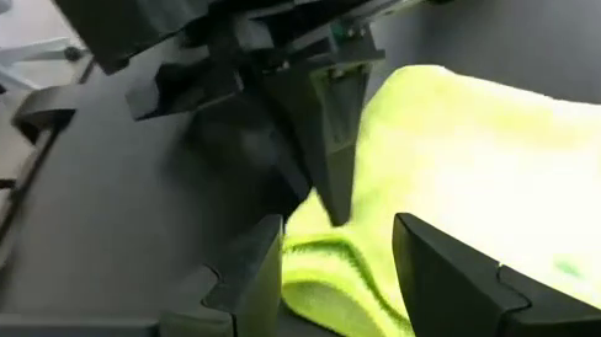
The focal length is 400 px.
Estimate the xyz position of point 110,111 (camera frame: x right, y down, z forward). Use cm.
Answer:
(-12.2, -3.7, 25.4)

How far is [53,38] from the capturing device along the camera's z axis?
1.71 meters

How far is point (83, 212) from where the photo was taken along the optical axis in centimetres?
20.5

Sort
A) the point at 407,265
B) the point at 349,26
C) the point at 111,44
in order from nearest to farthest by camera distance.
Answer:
the point at 407,265 → the point at 111,44 → the point at 349,26

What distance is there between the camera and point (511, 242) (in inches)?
6.95

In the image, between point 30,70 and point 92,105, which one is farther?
point 30,70

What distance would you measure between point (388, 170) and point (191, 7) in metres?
0.12

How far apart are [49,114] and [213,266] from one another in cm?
23.8

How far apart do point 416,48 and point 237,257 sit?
0.24 metres

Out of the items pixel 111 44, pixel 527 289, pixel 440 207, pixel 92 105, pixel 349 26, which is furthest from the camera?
pixel 92 105

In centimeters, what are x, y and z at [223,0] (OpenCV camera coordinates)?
(-2.5, -5.6, 13.1)

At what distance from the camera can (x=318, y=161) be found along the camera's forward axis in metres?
0.17

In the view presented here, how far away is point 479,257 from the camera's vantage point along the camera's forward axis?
7.8 cm

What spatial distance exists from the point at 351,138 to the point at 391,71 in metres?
0.11

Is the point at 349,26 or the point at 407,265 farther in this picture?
the point at 349,26

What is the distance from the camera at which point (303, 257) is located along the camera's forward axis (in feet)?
0.54

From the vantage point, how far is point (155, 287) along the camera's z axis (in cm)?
17.8

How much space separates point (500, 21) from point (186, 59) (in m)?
0.24

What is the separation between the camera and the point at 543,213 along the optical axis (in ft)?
0.60

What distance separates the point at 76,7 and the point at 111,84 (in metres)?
0.17

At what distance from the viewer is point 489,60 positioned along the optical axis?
266 mm

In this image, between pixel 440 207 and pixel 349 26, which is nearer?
pixel 349 26

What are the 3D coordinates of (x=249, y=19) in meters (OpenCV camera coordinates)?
(-0.019, -0.057, 0.151)
